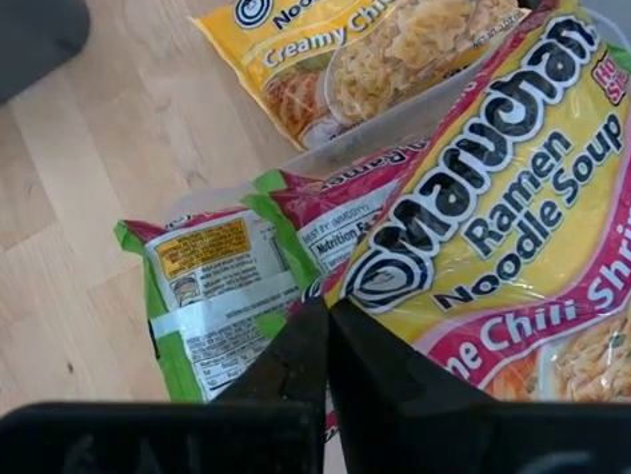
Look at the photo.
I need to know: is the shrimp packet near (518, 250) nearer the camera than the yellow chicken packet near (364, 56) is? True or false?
True.
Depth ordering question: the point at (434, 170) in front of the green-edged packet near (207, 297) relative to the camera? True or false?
True.
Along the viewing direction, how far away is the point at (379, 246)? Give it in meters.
It's about 0.104 meters away.
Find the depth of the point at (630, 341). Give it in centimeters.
Around 12.8 centimeters.
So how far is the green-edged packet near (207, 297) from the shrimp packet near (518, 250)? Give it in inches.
Roughly 4.1 inches.
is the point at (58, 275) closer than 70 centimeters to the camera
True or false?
True.
